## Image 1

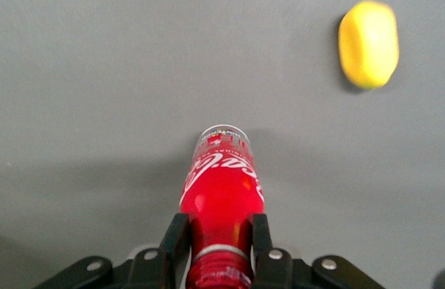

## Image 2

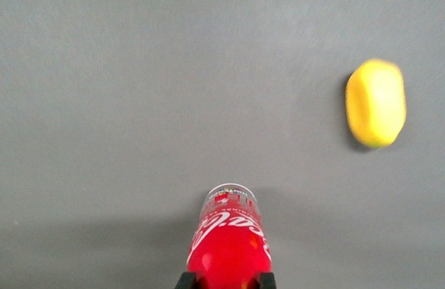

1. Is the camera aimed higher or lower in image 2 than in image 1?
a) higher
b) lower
a) higher
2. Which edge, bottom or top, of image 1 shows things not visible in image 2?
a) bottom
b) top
a) bottom
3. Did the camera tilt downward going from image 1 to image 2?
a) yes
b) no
b) no
